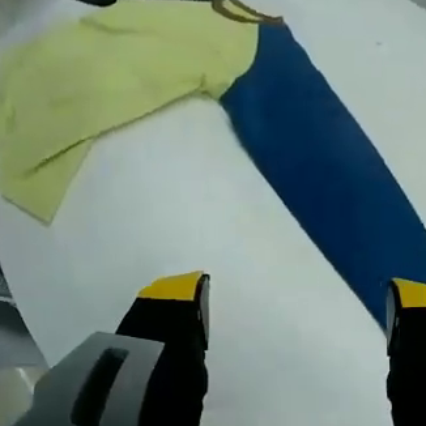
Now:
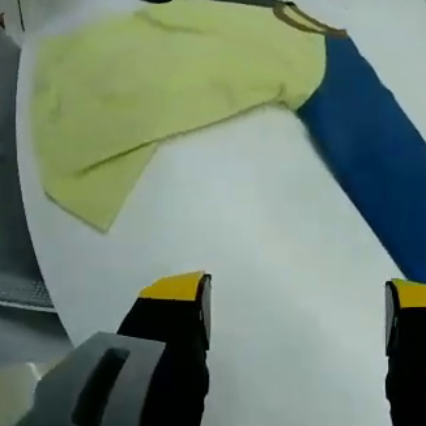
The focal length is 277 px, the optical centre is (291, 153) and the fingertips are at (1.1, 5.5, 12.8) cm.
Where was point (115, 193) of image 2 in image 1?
[57, 188]
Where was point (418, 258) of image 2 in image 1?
[345, 242]
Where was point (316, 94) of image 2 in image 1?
[239, 82]
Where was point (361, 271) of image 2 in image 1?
[301, 259]
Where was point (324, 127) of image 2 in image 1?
[245, 114]
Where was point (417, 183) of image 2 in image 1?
[344, 165]
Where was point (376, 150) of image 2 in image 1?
[300, 134]
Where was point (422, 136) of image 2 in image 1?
[354, 117]
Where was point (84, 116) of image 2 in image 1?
[33, 120]
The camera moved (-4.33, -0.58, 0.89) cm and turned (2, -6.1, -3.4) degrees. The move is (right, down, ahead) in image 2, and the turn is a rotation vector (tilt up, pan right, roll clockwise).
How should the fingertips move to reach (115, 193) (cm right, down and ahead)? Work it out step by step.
Match in image 1: (57, 188)
Lens distortion: too large to triangulate
Depth ~ 17.2 cm
Right of the camera ~ -12.9 cm
Down from the camera ~ 3.0 cm
Offset = (right, down, depth) - fingertips = (-12.9, 3.0, 17.2) - (1.1, 5.5, 12.8) = (-14.0, -2.5, 4.4) cm
Is that point where the fingertips would close? no
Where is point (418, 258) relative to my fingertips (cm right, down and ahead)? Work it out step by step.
Match in image 1: (345, 242)
Lens distortion: too large to triangulate
Depth ~ 19.2 cm
Right of the camera ~ 10.0 cm
Down from the camera ~ 8.3 cm
Offset = (right, down, depth) - fingertips = (10.0, 8.3, 19.2) - (1.1, 5.5, 12.8) = (8.9, 2.8, 6.4) cm
Is that point where the fingertips would close? no
